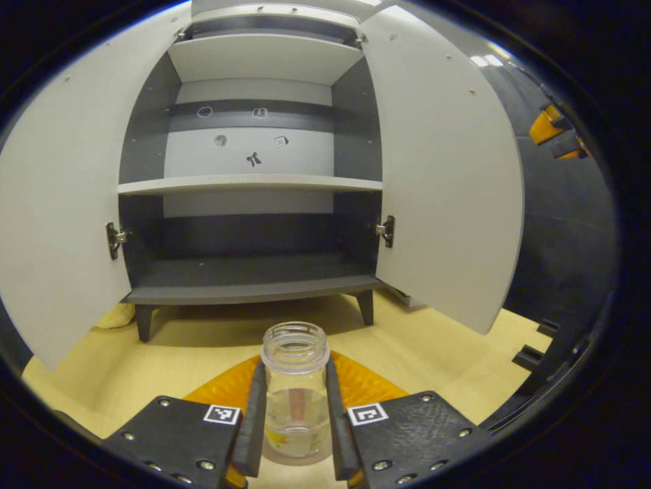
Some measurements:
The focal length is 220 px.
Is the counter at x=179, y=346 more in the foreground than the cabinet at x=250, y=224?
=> Yep.
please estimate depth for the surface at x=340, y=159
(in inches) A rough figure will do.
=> 23in.
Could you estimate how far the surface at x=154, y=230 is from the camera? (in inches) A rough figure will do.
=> 17in.
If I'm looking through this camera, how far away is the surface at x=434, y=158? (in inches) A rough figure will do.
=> 11in.
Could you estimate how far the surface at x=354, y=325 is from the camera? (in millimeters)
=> 490mm.
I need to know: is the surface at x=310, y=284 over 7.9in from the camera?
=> Yep.
